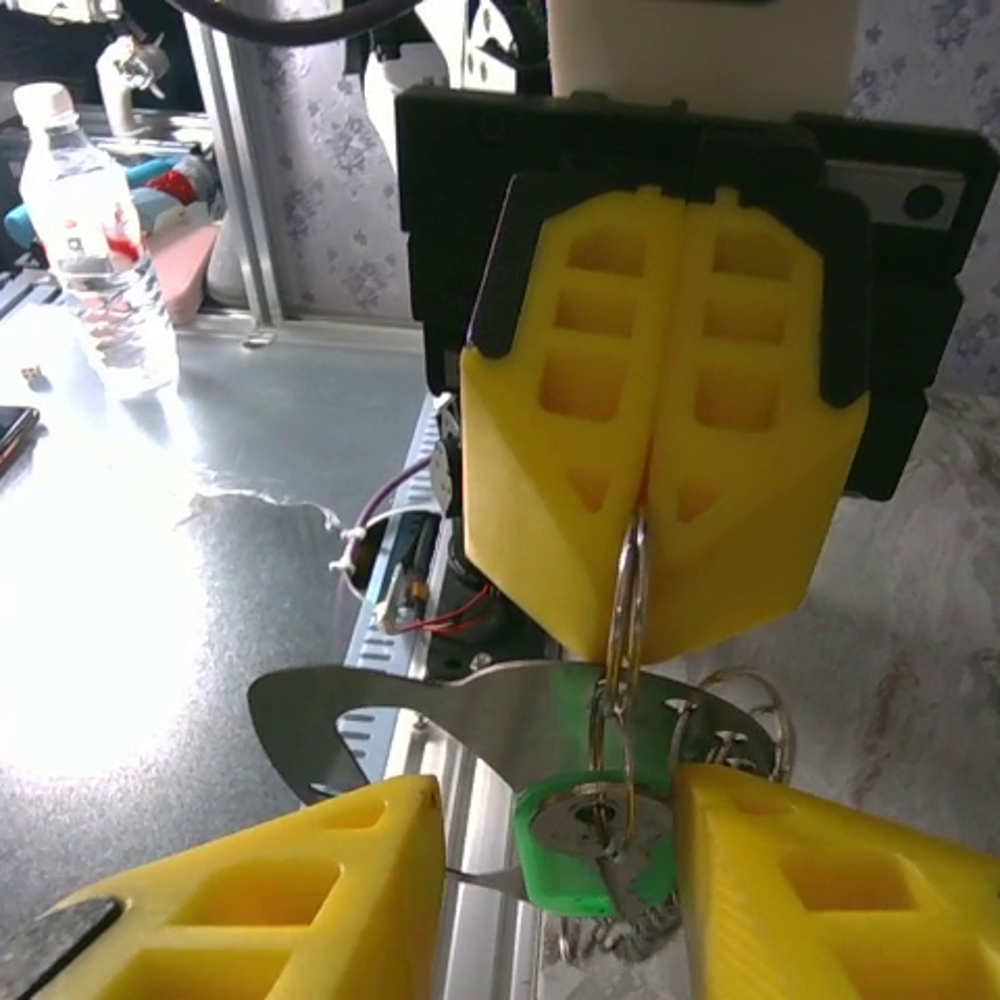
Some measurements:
With respect to the gripper tips, the lateral displacement of the bright green tag seen at (580, 855) is 3 millimeters to the right.
In the pointing direction, the distance still to close between the jaws and the bright green tag seen at (580, 855) is 10 millimeters.
In image space, the end effector points at the bright green tag seen at (580, 855) after moving down.
